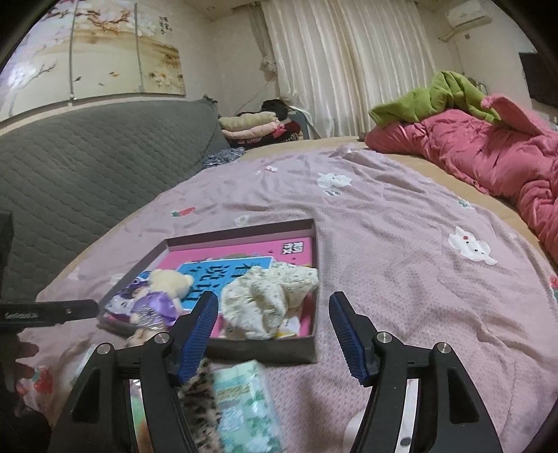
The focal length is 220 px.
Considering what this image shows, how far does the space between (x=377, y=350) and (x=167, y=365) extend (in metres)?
0.078

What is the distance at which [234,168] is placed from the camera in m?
0.918

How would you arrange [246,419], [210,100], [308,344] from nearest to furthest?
[246,419]
[308,344]
[210,100]

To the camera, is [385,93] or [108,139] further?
[385,93]

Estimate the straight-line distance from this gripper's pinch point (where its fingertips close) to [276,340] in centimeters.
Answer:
4.4

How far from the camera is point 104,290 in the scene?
0.309 metres

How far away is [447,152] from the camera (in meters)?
0.524

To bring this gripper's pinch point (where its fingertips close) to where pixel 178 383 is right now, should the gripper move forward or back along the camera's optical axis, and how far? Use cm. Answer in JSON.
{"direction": "back", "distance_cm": 7.2}

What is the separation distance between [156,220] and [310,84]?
2.590 meters

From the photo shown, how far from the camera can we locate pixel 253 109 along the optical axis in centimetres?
245.6

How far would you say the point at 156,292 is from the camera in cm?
22.1

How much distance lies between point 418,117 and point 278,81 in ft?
7.208

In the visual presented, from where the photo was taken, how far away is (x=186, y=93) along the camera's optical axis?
153.1cm

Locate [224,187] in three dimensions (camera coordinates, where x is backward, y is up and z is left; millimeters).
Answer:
(-684, 168, 169)

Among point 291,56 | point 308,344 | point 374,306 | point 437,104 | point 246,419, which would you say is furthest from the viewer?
point 291,56

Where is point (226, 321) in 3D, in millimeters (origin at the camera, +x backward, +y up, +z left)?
(-191, -79, 47)

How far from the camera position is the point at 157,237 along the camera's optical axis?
1.553ft

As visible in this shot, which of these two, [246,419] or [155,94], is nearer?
[246,419]

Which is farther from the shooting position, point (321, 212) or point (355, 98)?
point (355, 98)

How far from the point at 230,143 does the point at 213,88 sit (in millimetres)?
971

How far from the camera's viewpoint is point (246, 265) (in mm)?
314

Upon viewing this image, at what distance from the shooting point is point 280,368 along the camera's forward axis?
15.8 centimetres

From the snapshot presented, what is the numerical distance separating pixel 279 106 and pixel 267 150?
136.2 cm

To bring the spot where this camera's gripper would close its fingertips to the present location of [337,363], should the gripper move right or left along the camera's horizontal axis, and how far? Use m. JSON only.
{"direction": "right", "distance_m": 0.050}

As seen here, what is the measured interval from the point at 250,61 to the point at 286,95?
726 mm

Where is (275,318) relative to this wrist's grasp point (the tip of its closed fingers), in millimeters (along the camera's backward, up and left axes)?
(-17, -21, 1)

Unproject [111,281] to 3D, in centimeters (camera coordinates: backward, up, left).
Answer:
(-32.9, -8.5, 32.5)
